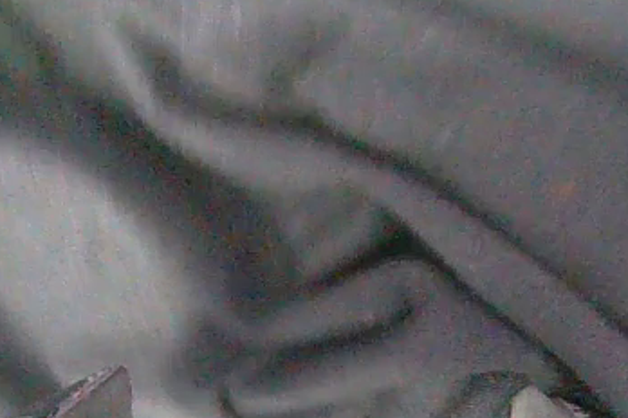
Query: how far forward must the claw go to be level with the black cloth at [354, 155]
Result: Around 0.018 meters to go.
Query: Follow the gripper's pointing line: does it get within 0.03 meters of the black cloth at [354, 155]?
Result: no
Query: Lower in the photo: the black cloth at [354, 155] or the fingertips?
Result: The fingertips are lower in the photo.
